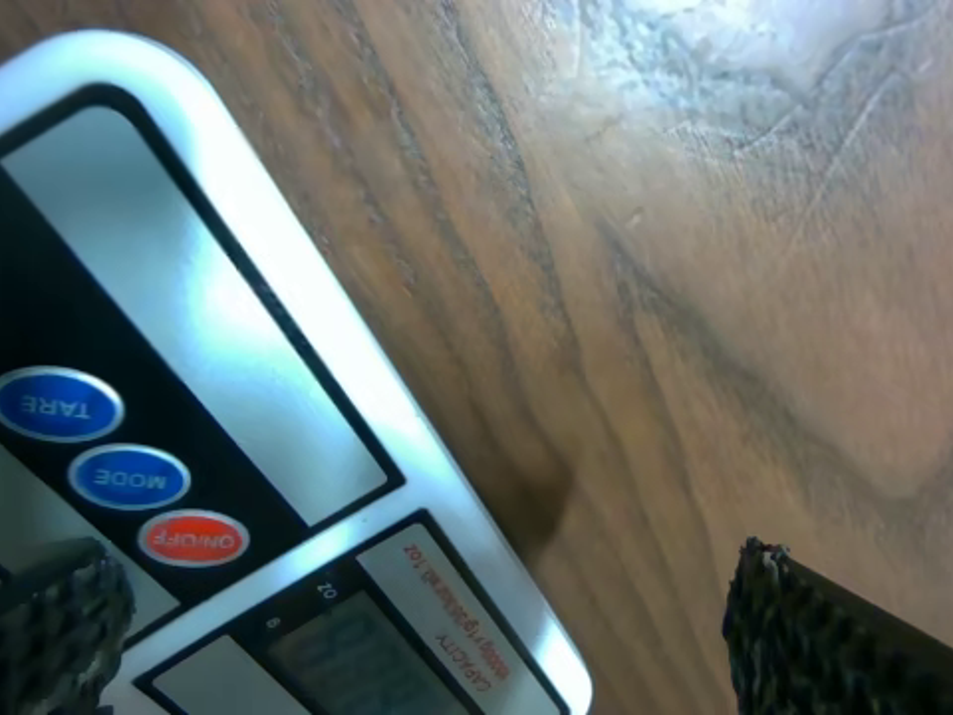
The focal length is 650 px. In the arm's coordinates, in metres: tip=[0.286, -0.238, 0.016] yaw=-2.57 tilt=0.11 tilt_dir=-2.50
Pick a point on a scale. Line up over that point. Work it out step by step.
Scale: pixel (92, 364)
Going straight down, the gripper lands at: (419, 533)
Offset right in the image: about -0.044 m
Offset up in the image: about 0.034 m
Image right, in the arm's axes = (cos(yaw), sin(yaw)) = (cos(-2.57), sin(-2.57)) = (-0.841, -0.541)
Image up, in the arm's axes = (-sin(yaw), cos(yaw)) = (0.541, -0.841)
Move = offset right * image right + offset up * image up = -0.044 * (-0.841, -0.541) + 0.034 * (0.541, -0.841) = (0.055, -0.005) m
Goal = tip + move = (0.286, -0.238) + (0.055, -0.005) = (0.341, -0.243) m
Distance to move = sqrt(0.055^2 + (-0.005)^2) = 0.055 m
Lined up before the move (within 0.02 m)? 0.055 >= 0.02, so no
